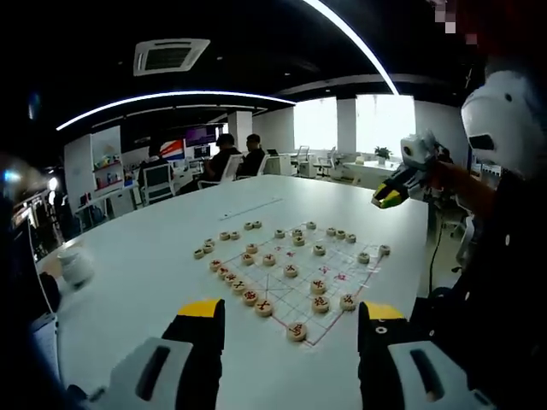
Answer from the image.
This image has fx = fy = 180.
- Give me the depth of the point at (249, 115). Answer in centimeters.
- around 562.5 centimeters
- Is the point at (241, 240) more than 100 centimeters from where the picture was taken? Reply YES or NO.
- NO
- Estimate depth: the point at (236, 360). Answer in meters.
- around 0.164 meters
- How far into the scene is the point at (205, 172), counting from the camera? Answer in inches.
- around 79.0 inches
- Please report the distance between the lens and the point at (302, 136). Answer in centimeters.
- around 517.3 centimeters
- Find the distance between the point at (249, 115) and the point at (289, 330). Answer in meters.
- around 6.852 meters
